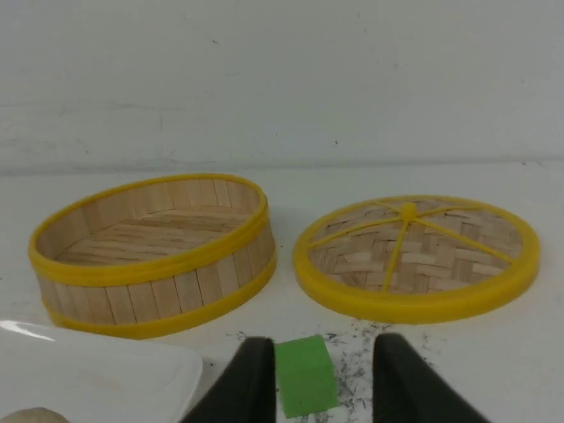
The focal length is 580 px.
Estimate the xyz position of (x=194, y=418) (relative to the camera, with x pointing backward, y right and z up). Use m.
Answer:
(-0.084, -0.013, -0.030)

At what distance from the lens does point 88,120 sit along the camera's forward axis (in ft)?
3.04

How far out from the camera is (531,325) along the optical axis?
0.42m

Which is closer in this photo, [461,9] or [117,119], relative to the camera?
[461,9]

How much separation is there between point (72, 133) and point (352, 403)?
28.80 inches

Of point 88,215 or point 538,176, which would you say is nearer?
point 88,215

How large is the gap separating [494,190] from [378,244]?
23.0cm

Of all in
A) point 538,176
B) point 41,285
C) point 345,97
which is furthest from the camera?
point 345,97

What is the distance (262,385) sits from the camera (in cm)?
9.4

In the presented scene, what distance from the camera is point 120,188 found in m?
0.65

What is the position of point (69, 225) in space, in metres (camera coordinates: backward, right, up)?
(-0.606, -0.219, -0.014)

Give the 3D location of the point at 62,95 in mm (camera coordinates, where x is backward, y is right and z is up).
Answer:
(-924, -343, 180)

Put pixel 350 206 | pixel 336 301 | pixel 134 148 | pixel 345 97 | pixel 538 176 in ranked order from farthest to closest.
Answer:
1. pixel 134 148
2. pixel 345 97
3. pixel 538 176
4. pixel 350 206
5. pixel 336 301

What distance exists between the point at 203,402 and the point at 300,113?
2.436ft

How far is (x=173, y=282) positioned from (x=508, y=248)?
283mm

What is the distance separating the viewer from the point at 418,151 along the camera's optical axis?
30.75 inches

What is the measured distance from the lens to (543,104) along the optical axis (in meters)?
0.71

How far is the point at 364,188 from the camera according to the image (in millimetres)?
735

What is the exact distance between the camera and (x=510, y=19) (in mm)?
681

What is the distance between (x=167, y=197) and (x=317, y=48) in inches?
11.26

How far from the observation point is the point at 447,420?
0.08 metres

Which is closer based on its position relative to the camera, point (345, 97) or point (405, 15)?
point (405, 15)

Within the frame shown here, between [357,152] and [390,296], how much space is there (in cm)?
38.6
